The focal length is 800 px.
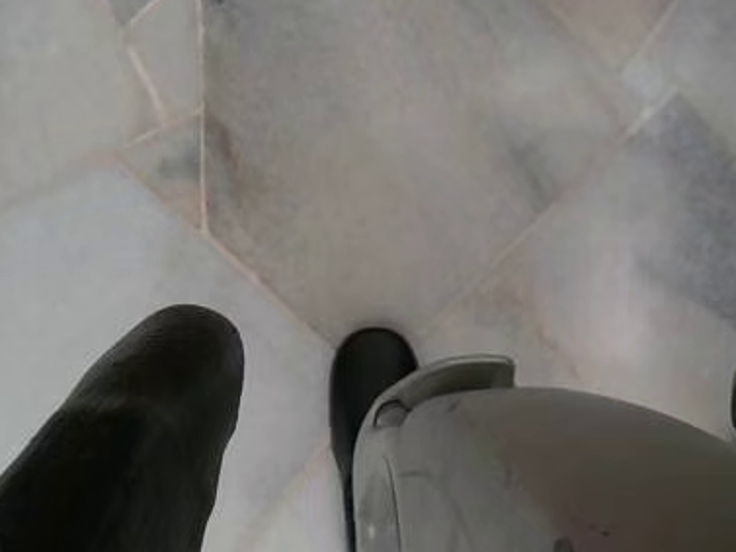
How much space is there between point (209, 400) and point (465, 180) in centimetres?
54.8

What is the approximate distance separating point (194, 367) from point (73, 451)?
0.076ft

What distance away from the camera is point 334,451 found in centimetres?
61.1

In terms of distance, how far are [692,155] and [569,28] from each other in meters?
0.141

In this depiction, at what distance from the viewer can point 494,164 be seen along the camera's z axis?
24.56 inches

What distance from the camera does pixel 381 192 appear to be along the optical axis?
621 millimetres

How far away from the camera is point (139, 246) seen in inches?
24.33

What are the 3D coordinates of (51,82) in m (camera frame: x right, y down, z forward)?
(-0.234, -0.143, 0.623)

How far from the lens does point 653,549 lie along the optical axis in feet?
0.352

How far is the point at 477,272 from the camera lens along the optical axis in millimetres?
621

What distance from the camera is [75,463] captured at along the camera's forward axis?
0.067 metres

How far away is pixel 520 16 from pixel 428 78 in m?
0.088

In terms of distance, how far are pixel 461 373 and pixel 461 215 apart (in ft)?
1.135

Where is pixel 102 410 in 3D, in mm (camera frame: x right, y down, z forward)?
(-24, 12, 75)

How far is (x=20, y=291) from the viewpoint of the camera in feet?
2.027

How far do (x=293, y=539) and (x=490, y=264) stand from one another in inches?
10.33

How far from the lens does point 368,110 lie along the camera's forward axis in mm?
623

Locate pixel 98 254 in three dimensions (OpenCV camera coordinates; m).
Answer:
(-0.201, -0.015, 0.618)
